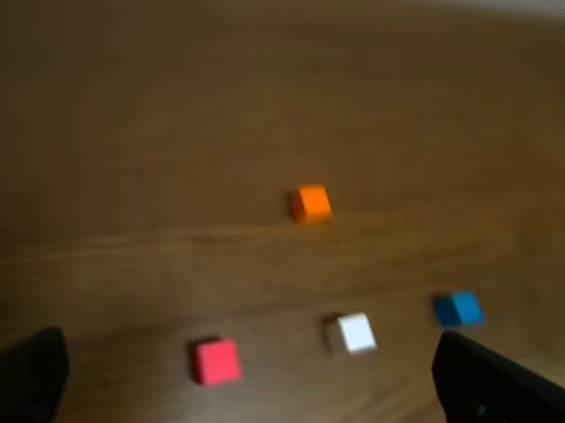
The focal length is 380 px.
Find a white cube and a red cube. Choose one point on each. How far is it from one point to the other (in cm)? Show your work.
White cube: pixel (350, 330), depth ≈ 30.9 cm
Red cube: pixel (219, 368), depth ≈ 28.1 cm
Difference in the image plane ≈ 10.6 cm
Depth difference = 30.9 − 28.1 = 2.8 cm
Straight-line distance = √(difference in the image plane² + depth difference²) = √(10.6² + 2.8²) = 11.0 cm
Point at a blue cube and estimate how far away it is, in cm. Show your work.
Pixel: (457, 307)
Opposite edges: (435, 314), (479, 305)
Size in the image = √((479 − 435)² + (314 − 305)²) = 45 px
Physical size ≈ 4.1 cm
Distance from the camera = focal length × physical size ÷ size in the image = 380 × 4.1 ÷ 45 = 34.6 cm
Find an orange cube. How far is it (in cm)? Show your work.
Pixel: (310, 207)
Opposite edges: (311, 185), (311, 223)
Size in the image = 223 − 185 = 38 px
Physical size ≈ 3.8 cm
Distance from the camera = focal length × physical size ÷ size in the image = 380 × 3.8 ÷ 38 = 38.0 cm
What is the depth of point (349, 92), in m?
0.496
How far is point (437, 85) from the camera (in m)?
0.561
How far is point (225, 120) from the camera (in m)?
0.414
